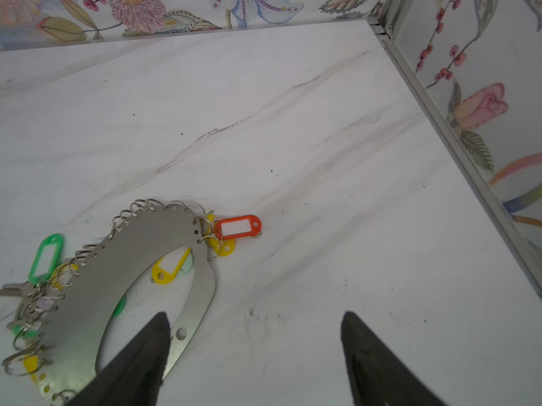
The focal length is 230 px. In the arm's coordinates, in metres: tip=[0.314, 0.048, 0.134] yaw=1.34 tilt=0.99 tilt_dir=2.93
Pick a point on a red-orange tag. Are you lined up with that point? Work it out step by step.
Red-orange tag: pixel (238, 226)
Going straight down, the gripper lands at: (254, 333)
Gap right in the picture ≈ -0.016 m
Gap up in the picture ≈ 0.093 m
Picture right, in the arm's axes = (cos(yaw), sin(yaw)) = (cos(1.34), sin(1.34)) = (0.229, 0.973)
Picture up, in the arm's axes = (-sin(yaw), cos(yaw)) = (-0.973, 0.229)
Move = gap right × picture right + gap up × picture up = -0.016 × (0.229, 0.973) + 0.093 × (-0.973, 0.229) = (-0.094, 0.006) m
New position = tip + move = (0.314, 0.048) + (-0.094, 0.006) = (0.220, 0.054) m
Length of the move = √((-0.094)² + 0.006²) = 0.094 m
Lined up (within 0.02 m)? 0.094 ≥ 0.02, so no
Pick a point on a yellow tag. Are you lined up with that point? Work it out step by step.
Yellow tag: pixel (169, 269)
Going straight down, the gripper lands at: (254, 333)
Gap right in the picture ≈ -0.083 m
Gap up in the picture ≈ 0.052 m
Picture right, in the arm's axes = (cos(yaw), sin(yaw)) = (cos(1.34), sin(1.34)) = (0.229, 0.973)
Picture up, in the arm's axes = (-sin(yaw), cos(yaw)) = (-0.973, 0.229)
Move = gap right × picture right + gap up × picture up = -0.083 × (0.229, 0.973) + 0.052 × (-0.973, 0.229) = (-0.070, -0.069) m
New position = tip + move = (0.314, 0.048) + (-0.070, -0.069) = (0.244, -0.021) m
Length of the move = √((-0.070)² + (-0.069)²) = 0.098 m
Lined up (within 0.02 m)? 0.098 ≥ 0.02, so no
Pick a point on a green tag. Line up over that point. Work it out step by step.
Green tag: pixel (46, 257)
Going straight down, the gripper lands at: (254, 333)
Gap right in the picture ≈ -0.210 m
Gap up in the picture ≈ 0.064 m
Picture right, in the arm's axes = (cos(yaw), sin(yaw)) = (cos(1.34), sin(1.34)) = (0.229, 0.973)
Picture up, in the arm's axes = (-sin(yaw), cos(yaw)) = (-0.973, 0.229)
Move = gap right × picture right + gap up × picture up = -0.210 × (0.229, 0.973) + 0.064 × (-0.973, 0.229) = (-0.110, -0.190) m
New position = tip + move = (0.314, 0.048) + (-0.110, -0.190) = (0.204, -0.142) m
Length of the move = √((-0.110)² + (-0.190)²) = 0.220 m
Lined up before the move (within 0.02 m)? 0.220 ≥ 0.02, so no
